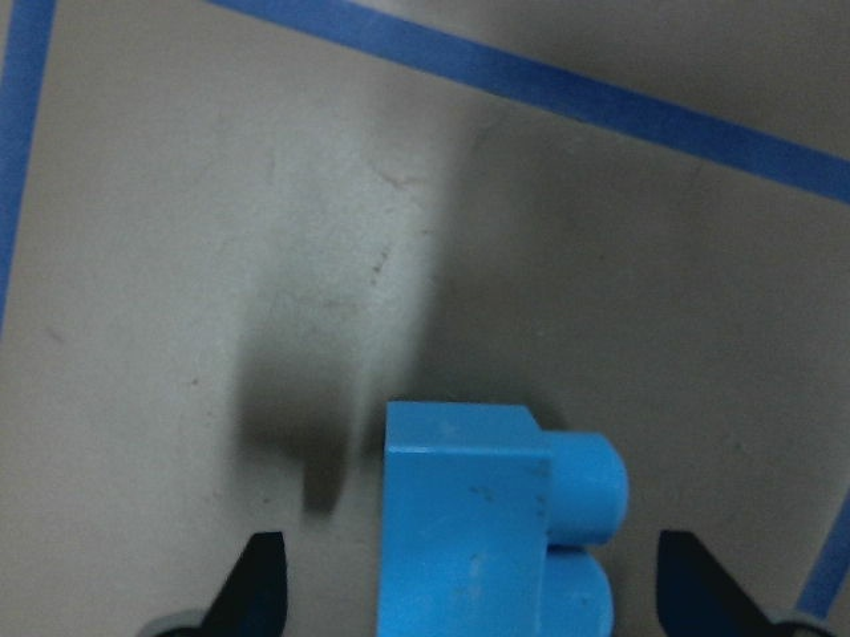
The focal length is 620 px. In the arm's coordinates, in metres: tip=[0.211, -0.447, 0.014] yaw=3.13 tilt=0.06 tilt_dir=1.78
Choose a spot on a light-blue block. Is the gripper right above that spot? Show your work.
Light-blue block: pixel (497, 500)
Where the gripper would land: (476, 541)
Gap right in the image ≈ 0.003 m
Gap up in the image ≈ 0.024 m
Image right, in the arm's axes = (cos(yaw), sin(yaw)) = (cos(3.13), sin(3.13)) = (-1.000, 0.012)
Image up, in the arm's axes = (-sin(yaw), cos(yaw)) = (-0.012, -1.000)
Move = gap right · image right + gap up · image up = 0.003 · (-1.000, 0.012) + 0.024 · (-0.012, -1.000) = (-0.003, -0.024) m
Goal = tip + move = (0.211, -0.447) + (-0.003, -0.024) = (0.208, -0.471) m
Distance to move = √((-0.003)² + (-0.024)²) = 0.024 m
Lined up (within 0.02 m)? 0.024 ≥ 0.02, so no
